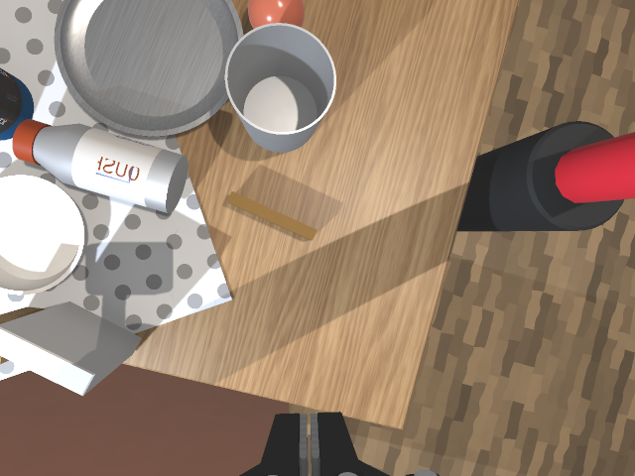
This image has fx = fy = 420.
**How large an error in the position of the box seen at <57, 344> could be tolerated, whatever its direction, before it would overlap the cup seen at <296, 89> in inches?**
6.8

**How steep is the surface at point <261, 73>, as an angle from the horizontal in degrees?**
87

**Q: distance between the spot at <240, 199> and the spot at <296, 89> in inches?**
3.9

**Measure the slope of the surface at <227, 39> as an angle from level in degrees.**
20

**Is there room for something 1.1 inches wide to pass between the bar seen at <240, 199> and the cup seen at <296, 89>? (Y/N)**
Y

